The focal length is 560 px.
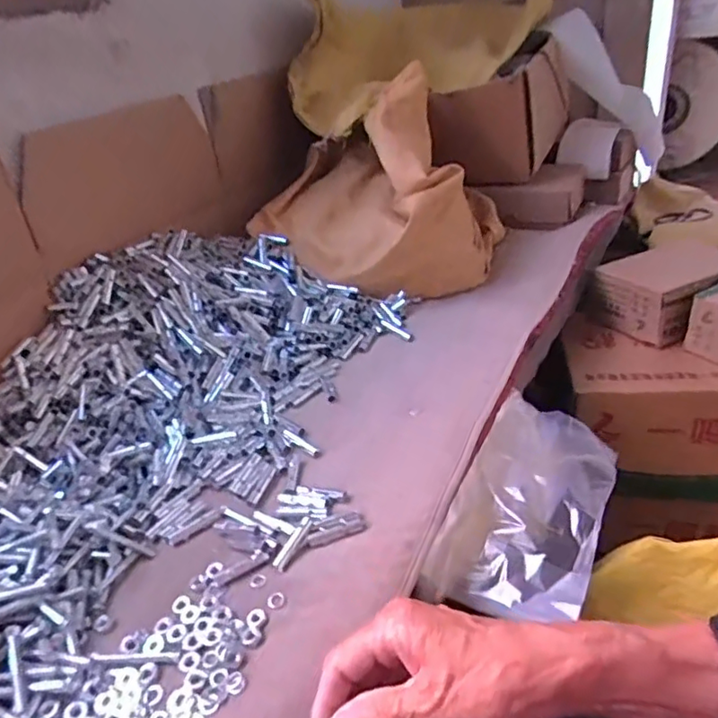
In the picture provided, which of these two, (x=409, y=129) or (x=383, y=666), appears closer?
(x=383, y=666)

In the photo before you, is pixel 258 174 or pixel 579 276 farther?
pixel 258 174

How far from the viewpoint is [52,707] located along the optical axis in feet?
1.166

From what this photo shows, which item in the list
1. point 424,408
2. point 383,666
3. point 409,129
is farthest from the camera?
point 409,129

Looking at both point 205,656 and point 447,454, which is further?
point 447,454

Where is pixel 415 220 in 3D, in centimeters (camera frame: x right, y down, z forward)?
(7.1, -17.5, 71.5)

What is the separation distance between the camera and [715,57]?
5.420ft

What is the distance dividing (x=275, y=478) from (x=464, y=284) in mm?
398

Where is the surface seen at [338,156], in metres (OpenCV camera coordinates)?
(-0.028, -0.280, 0.784)

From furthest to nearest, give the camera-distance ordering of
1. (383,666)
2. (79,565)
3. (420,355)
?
(420,355) → (79,565) → (383,666)

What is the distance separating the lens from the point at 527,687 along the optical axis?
259 millimetres

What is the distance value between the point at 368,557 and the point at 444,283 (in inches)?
17.07

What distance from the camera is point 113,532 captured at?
451 millimetres

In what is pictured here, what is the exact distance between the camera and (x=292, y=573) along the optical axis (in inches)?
16.66

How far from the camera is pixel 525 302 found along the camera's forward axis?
2.443ft

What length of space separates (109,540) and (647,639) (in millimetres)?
382

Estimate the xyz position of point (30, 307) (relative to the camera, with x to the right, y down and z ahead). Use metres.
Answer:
(-0.378, -0.059, 0.647)

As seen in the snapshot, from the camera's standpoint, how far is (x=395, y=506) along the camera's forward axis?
0.462 m

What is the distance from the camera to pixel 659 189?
1091 mm

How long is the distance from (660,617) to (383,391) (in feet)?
1.101

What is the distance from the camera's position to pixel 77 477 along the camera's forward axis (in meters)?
0.504

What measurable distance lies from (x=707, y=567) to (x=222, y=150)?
2.531 feet

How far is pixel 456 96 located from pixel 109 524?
2.234 ft
